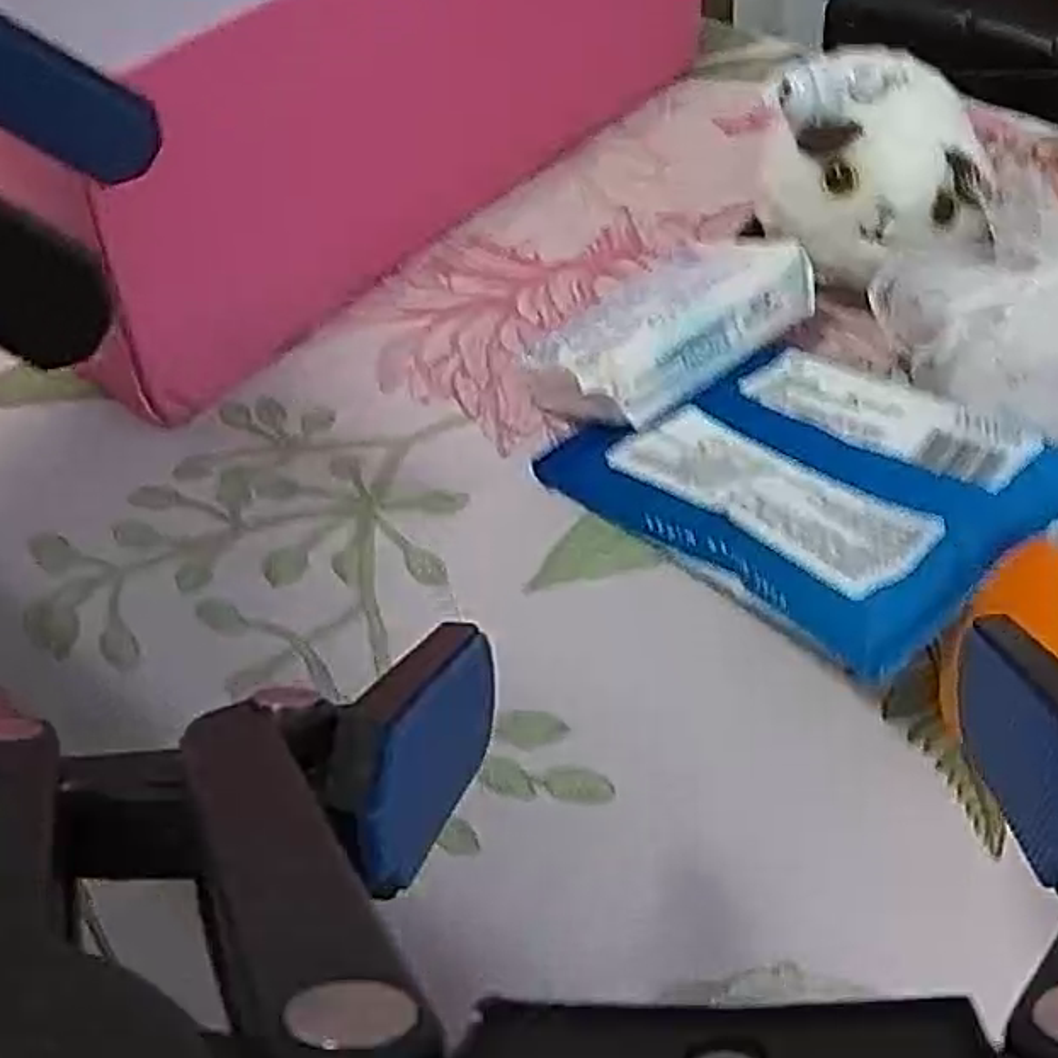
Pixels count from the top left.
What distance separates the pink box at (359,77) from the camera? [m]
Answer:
about 0.360 m
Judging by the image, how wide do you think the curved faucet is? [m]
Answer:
not visible
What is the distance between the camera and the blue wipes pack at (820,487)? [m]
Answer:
about 0.297 m
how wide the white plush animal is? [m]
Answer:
about 0.068 m
